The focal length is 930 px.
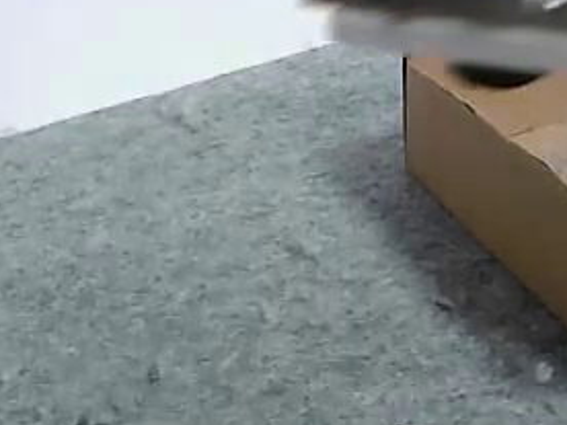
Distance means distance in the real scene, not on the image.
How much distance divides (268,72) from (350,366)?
0.715ft

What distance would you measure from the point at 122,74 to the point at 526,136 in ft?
0.626

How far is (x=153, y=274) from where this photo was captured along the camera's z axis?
1.120 feet

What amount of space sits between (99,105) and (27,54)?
1.74 inches

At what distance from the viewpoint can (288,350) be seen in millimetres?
299

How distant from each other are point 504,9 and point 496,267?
0.221 m

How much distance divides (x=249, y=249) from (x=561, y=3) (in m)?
0.243

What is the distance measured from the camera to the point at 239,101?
17.70 inches

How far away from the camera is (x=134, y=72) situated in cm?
46.0

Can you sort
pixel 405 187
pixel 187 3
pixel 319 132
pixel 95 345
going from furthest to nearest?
pixel 187 3, pixel 319 132, pixel 405 187, pixel 95 345

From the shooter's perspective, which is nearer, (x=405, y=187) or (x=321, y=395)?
(x=321, y=395)

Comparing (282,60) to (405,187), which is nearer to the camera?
(405,187)

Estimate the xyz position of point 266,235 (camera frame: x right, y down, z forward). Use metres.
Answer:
(-0.007, 0.009, 0.356)

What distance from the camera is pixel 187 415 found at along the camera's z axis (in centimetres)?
27.8

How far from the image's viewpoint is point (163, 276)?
1.114ft

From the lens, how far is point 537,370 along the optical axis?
0.283 m

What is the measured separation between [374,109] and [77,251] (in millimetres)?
151

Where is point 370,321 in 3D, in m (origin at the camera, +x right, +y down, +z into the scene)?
(0.028, 0.036, 0.308)

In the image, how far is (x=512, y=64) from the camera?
0.371ft

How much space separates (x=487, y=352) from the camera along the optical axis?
0.291 meters

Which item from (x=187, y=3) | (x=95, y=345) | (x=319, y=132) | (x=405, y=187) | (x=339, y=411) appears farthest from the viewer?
(x=187, y=3)

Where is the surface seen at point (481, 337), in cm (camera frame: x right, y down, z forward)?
(6.1, 3.9, 29.7)

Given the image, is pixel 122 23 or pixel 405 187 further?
pixel 122 23
